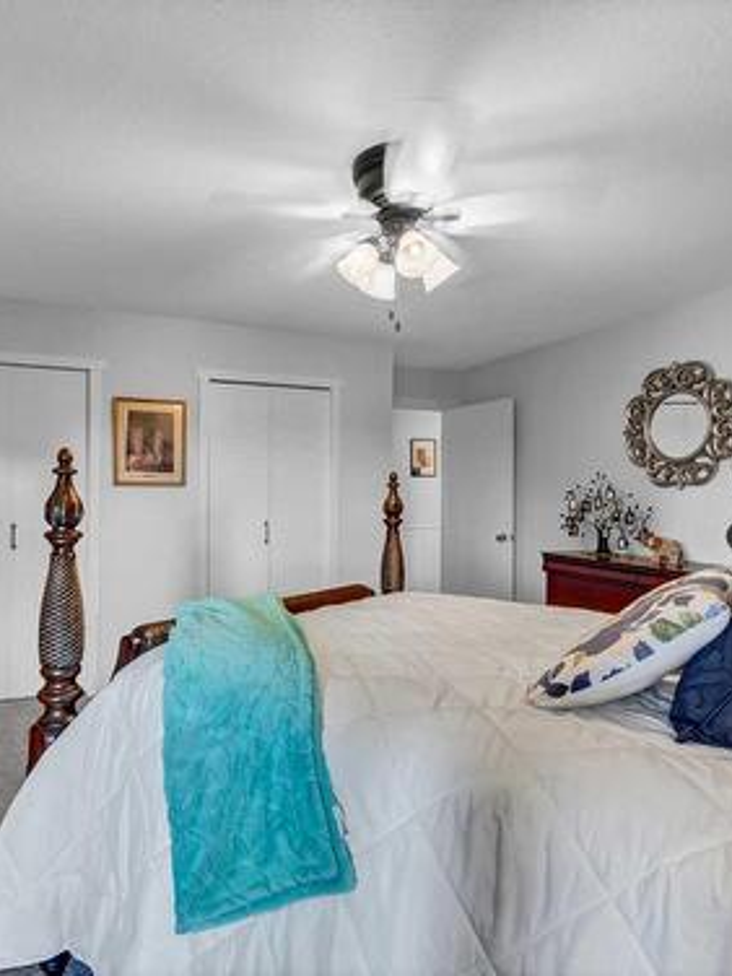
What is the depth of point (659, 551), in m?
3.543
